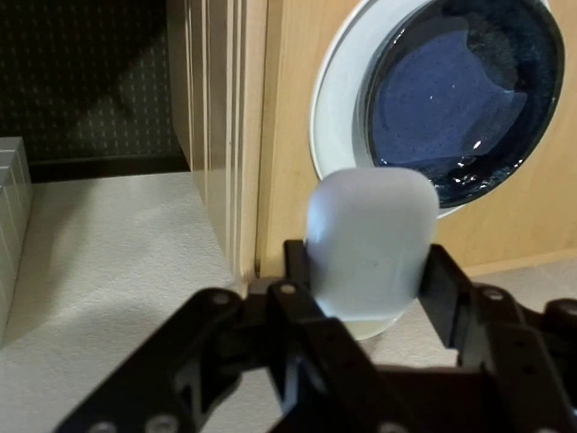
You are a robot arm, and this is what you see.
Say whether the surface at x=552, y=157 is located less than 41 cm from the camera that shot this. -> No.
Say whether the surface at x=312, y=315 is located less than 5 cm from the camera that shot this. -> No.
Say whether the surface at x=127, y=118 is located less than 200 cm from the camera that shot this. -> Yes.
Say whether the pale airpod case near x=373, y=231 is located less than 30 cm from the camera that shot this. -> Yes.
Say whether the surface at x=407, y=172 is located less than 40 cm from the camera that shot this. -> Yes.
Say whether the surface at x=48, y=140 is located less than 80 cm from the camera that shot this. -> No.
